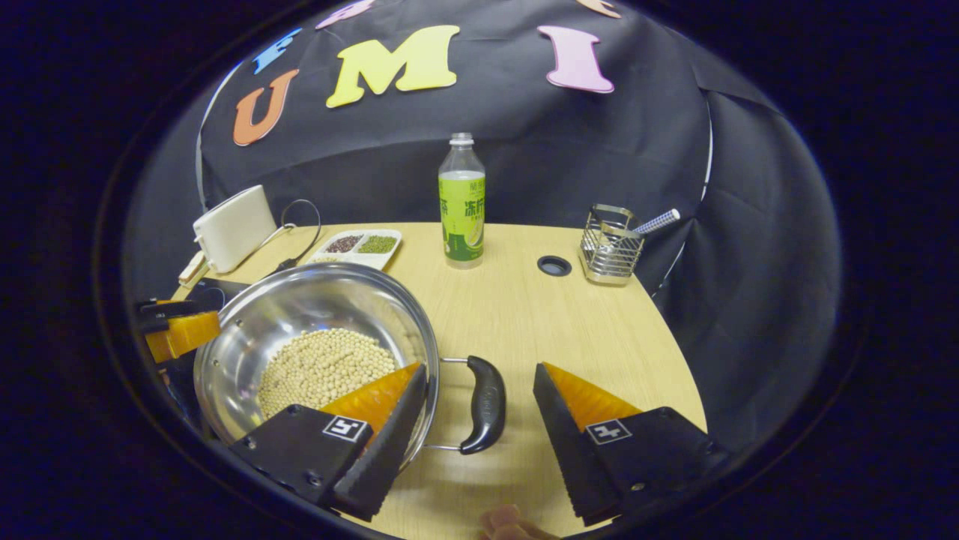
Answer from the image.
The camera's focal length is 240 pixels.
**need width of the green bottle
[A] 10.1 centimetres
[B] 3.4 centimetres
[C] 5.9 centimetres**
C

